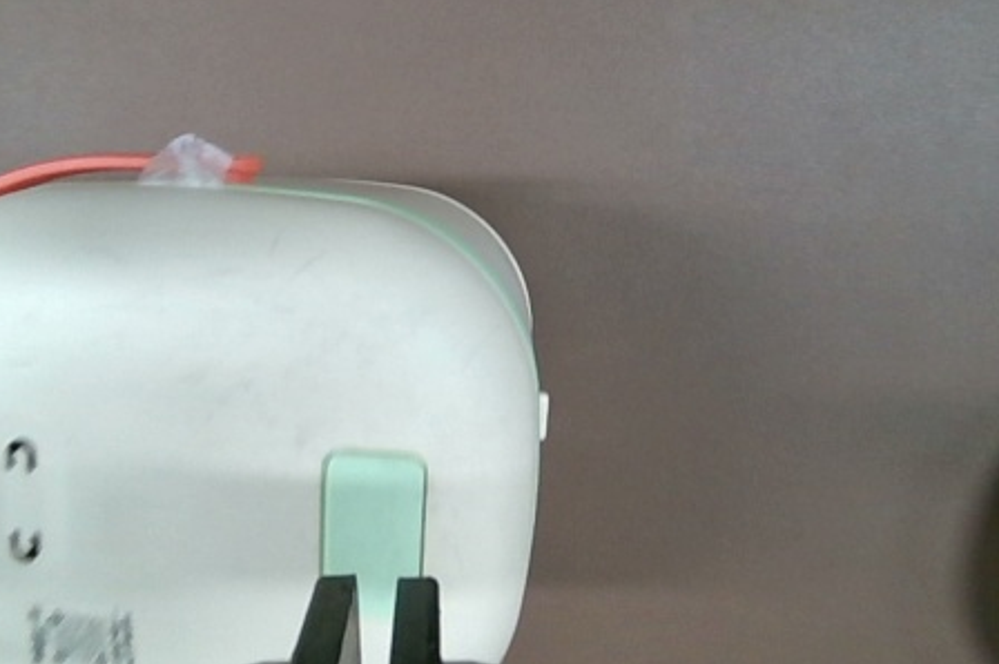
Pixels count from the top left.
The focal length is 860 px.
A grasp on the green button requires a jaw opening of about 1.0 in.
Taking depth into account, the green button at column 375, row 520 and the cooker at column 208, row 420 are 1.9 in apart.
